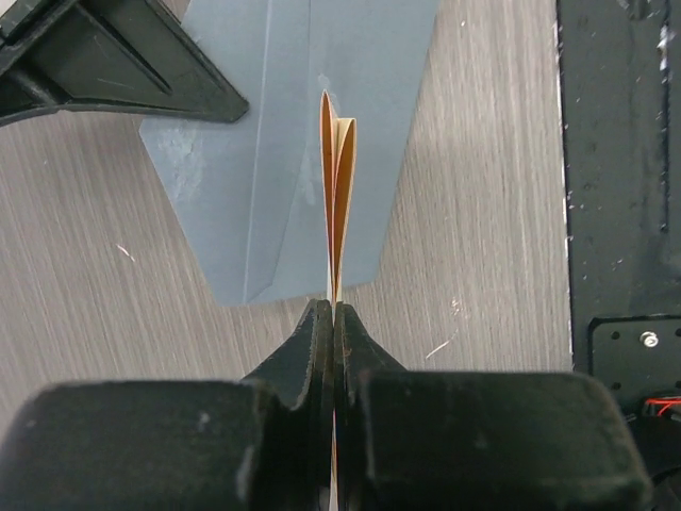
Operator: What's the distance from my viewpoint to pixel (102, 196) in inches?
Robot: 14.9 in
Operator: How much distance lies between pixel (52, 284) and pixel (102, 196), point to point in inches?
Robot: 4.6 in
Operator: Depth to pixel (51, 72), please. In inches, please.
Robot: 6.8 in
Operator: depth from camera for pixel (405, 207)
In inches, please.
Robot: 12.5 in
Operator: Range to pixel (369, 360) in inches?
Robot: 3.5 in
Operator: What is the direct line distance between pixel (369, 360) and pixel (79, 187) in inches?
Robot: 15.5 in
Operator: Please tell me whether pixel (200, 71) or pixel (52, 284) is farther from the camera.
Robot: pixel (52, 284)
Operator: What depth does the camera see pixel (79, 187) at in inches?
Robot: 15.0 in
